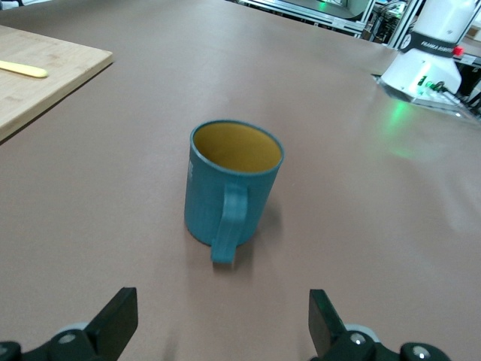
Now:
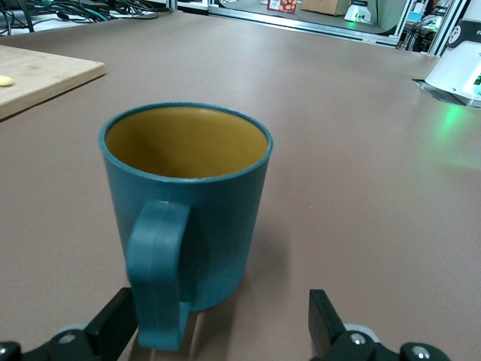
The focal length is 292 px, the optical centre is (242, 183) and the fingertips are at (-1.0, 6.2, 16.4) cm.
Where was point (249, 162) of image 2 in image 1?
[272, 164]
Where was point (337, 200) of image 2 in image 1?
[311, 180]
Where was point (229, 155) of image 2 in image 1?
[257, 157]
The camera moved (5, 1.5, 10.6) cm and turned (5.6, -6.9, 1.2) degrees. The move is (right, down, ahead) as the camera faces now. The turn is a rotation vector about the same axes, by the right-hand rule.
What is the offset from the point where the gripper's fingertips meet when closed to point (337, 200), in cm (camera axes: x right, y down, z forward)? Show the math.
Same point in image 1: (311, 180)
Lens distortion: small, but the point shifts too little to triangulate reliably
Depth by eye ≈ 27.3 cm
Right of the camera = (x - centre x) · depth / focal length = (337 - 242) · 27.3 / 292 = 8.9 cm
Down from the camera = (y - centre y) · depth / focal length = (200 - 183) · 27.3 / 292 = 1.6 cm
From the fingertips = (right, down, depth) - fingertips = (8.9, 1.6, 27.3) - (-1.0, 6.2, 16.4) = (9.9, -4.6, 10.9) cm
Between the fingers? no
